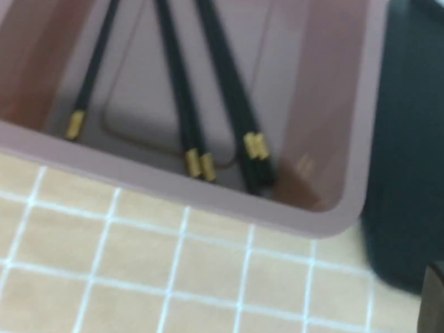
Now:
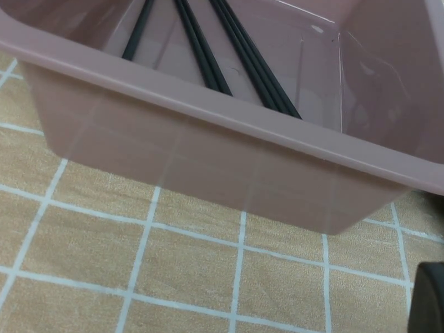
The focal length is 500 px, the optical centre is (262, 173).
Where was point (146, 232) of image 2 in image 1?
[107, 226]
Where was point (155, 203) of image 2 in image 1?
[116, 199]
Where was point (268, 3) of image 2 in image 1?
out of view
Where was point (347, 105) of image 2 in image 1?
[298, 86]
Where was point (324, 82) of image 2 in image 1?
[282, 59]
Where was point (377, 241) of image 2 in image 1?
hidden
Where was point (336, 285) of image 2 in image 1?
[255, 263]
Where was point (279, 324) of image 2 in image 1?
[205, 296]
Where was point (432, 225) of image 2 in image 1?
hidden
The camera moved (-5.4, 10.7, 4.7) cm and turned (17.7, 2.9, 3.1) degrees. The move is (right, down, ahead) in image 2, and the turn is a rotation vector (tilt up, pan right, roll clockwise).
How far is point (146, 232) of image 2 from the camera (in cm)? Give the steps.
Match in image 1: (107, 226)
Lens distortion: small
Without the rotation = (107, 226) rotated by (-17.7, -2.9, -3.1) degrees = (71, 406)
Shift in y = 406 - 232 = 174 px
Pixels from centre = 406 - 173 = 233 px
Depth = (focal length * move down - pixels from centre * move ahead) / shift = (500 * 10.7 - 233 * 4.7) / 174 = (5350 - 1095.1) / 174 = 4254.9 / 174 = 24.5 cm
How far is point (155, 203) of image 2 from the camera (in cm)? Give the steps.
Match in image 1: (116, 199)
Lens distortion: small
Without the rotation = (116, 199) rotated by (-17.7, -2.9, -3.1) degrees = (83, 373)
Shift in y = 373 - 203 = 170 px
Pixels from centre = 373 - 173 = 200 px
Depth = (focal length * move down - pixels from centre * move ahead) / shift = (500 * 10.7 - 200 * 4.7) / 170 = (5350 - 940) / 170 = 4410 / 170 = 25.9 cm
